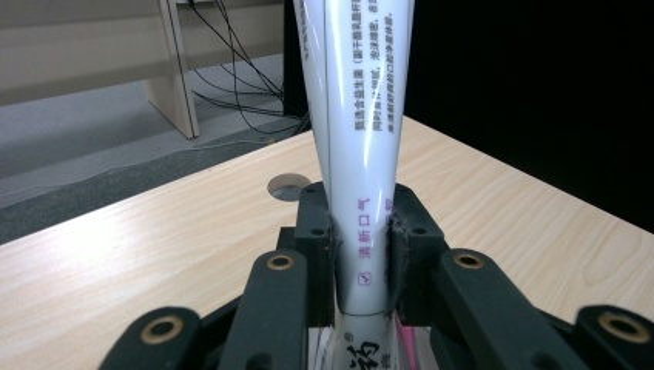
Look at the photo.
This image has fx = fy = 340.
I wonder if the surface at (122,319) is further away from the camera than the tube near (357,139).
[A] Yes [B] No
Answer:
A
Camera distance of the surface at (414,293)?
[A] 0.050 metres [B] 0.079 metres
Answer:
B
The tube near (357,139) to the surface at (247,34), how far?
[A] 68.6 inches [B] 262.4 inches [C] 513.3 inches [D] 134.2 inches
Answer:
A
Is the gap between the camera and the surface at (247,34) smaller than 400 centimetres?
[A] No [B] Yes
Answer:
B
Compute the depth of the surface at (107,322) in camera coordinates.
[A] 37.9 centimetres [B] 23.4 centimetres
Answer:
B
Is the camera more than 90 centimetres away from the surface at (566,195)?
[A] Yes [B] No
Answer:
B
